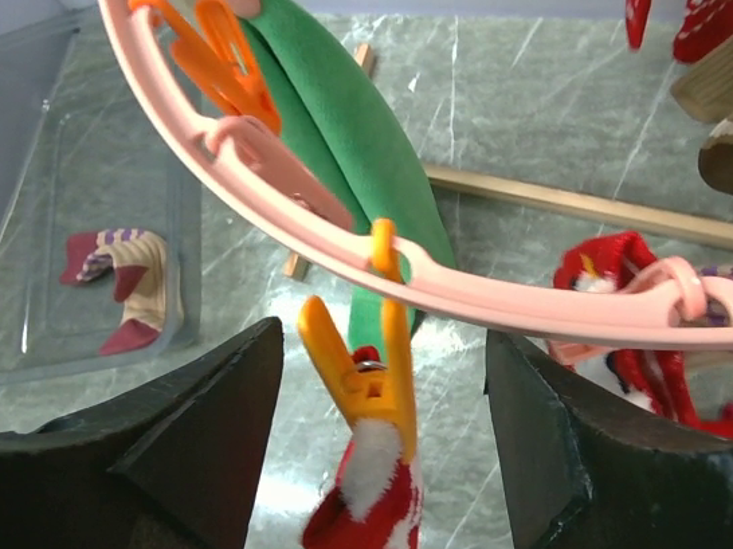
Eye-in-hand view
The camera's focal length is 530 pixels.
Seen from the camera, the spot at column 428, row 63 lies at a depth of 57.6 centimeters.
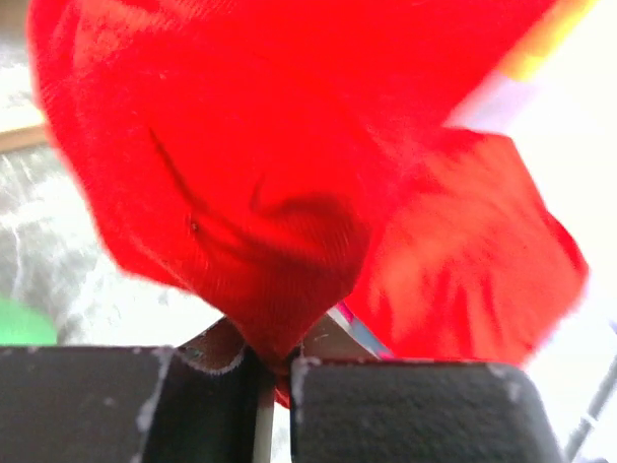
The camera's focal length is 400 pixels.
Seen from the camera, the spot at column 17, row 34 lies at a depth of 35.1 centimeters.
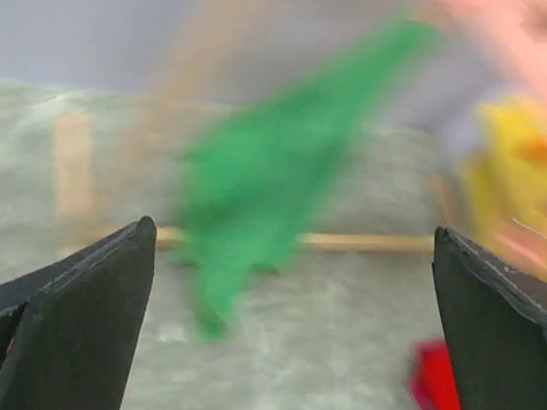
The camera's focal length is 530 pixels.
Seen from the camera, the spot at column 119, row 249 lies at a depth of 12.8 centimeters.
